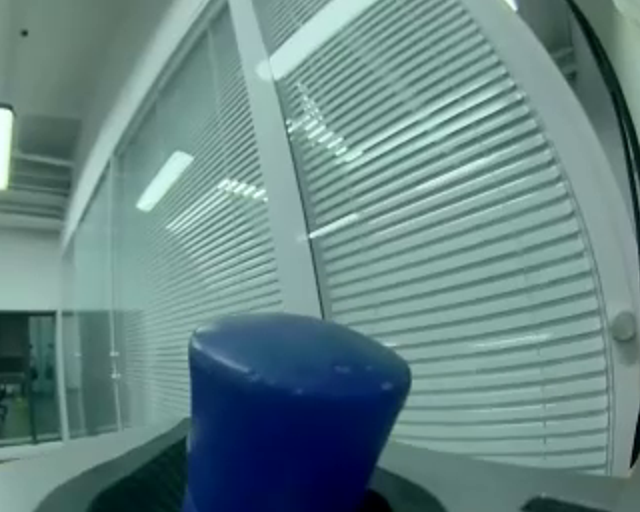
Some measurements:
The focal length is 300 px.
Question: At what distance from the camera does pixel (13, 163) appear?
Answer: 2.20 m

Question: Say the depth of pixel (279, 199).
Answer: 0.64 m

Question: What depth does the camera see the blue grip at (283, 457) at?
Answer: 0.06 m

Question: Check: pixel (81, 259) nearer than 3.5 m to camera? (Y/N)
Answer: Y

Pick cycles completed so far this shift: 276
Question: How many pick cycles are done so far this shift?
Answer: 276 pick cycles have been completed so far this shift.

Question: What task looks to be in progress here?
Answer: No clear task visible

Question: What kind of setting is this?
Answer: Indoor room with glass partitions and blinds

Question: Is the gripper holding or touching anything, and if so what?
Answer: No held object clearly visible

